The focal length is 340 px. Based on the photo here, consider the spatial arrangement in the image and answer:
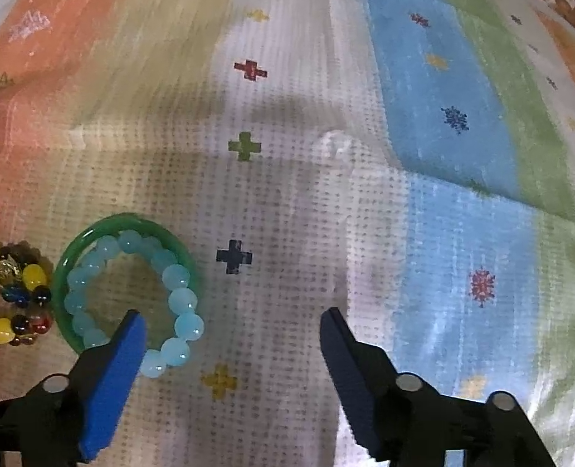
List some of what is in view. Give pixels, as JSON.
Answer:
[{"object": "bangle", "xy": [128, 224]}]

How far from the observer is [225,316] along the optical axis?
0.146m

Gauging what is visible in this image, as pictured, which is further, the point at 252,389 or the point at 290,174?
the point at 290,174

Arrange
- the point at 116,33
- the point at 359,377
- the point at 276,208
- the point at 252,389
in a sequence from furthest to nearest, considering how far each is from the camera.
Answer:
1. the point at 116,33
2. the point at 276,208
3. the point at 252,389
4. the point at 359,377

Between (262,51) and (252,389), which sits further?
(262,51)

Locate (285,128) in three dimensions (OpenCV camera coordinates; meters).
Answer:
(0.000, -0.055, 0.174)

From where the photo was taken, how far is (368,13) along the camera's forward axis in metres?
0.232

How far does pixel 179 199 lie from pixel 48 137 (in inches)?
3.59

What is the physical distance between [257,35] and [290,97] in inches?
2.32

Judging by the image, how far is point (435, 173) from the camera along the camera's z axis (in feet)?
0.616

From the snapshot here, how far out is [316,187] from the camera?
0.553 ft

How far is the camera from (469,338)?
0.537 feet

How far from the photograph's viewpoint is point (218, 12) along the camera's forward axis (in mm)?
204

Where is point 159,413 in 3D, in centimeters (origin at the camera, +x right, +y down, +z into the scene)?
(-5.4, 8.0, 12.8)

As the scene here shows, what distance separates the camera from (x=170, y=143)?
0.165 m

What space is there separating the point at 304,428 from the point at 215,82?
0.185 metres

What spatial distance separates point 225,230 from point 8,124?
6.06 inches

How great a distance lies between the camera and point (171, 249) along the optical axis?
14.5 centimetres
